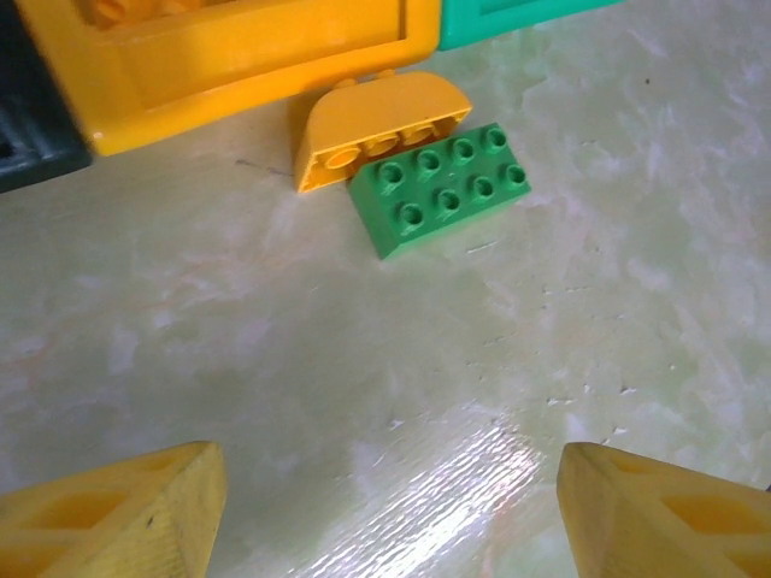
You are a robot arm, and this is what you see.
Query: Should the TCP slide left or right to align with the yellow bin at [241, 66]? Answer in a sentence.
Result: Relative to the gripper, the yellow bin at [241, 66] is on the left.
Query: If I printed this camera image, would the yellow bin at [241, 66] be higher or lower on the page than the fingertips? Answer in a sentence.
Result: In the camera image, the yellow bin at [241, 66] appears higher than the fingertips.
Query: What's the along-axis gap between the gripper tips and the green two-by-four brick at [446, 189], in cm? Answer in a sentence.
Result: The forward offset of the green two-by-four brick at [446, 189] from the gripper's fingertips along the tool axis is 9.5 centimeters.
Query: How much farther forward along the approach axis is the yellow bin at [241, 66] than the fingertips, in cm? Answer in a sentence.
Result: In the gripper's forward direction, the gap from the tips to the yellow bin at [241, 66] measures 8.0 centimeters.
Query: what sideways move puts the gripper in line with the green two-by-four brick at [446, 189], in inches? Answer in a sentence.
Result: Taken left-right from the claw, the green two-by-four brick at [446, 189] is located 0.7 inches to the right.
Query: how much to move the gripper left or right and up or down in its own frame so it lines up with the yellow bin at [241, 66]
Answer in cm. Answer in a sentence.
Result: Aligning the claw with the yellow bin at [241, 66] in gripper coordinates takes 4.4 centimeters to the left and 6.2 centimeters up.
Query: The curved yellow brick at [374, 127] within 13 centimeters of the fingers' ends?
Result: Yes.
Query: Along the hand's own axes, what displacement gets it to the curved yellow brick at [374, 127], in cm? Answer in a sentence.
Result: The hand-frame displacement from the fingertips to the curved yellow brick at [374, 127] is 0.7 centimeters to the left, 4.3 centimeters up and 9.1 centimeters forward.
